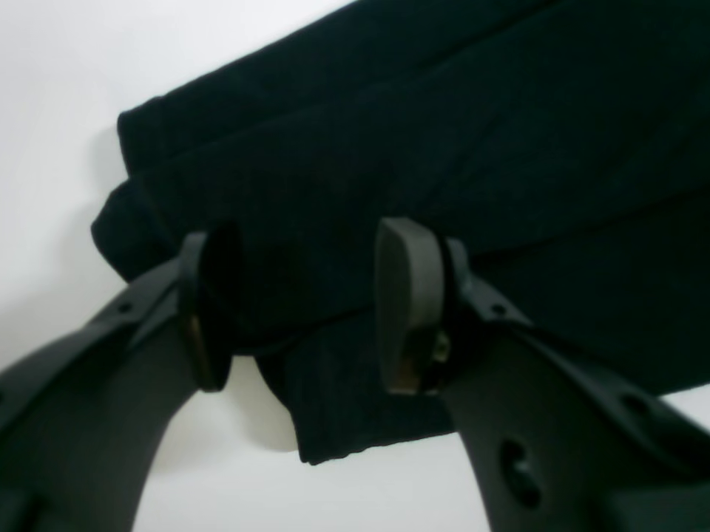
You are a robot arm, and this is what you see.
Work out how far the spot at 433,276 is from the camera's viewpoint. Use centimeters.
8.6 cm

Between the spot at 222,170 and the spot at 622,258, what's the distance? Use centimeters.
15.1 cm

From the viewpoint of this shot, is the spot at 575,437 under 10 cm away? Write 1 for yes and 0 for no.
1

does the spot at 188,266 sit further than 20 cm away from the lens
Write 1 for yes and 0 for no.
0

Give me the depth of the spot at 239,119. Use centimeters.
15.2 cm

Give the 3D distance separating the spot at 575,437 and the spot at 474,207. Use centimeters.
10.1 cm

Depth to the spot at 622,258, please. Use centimeters.
15.4 cm

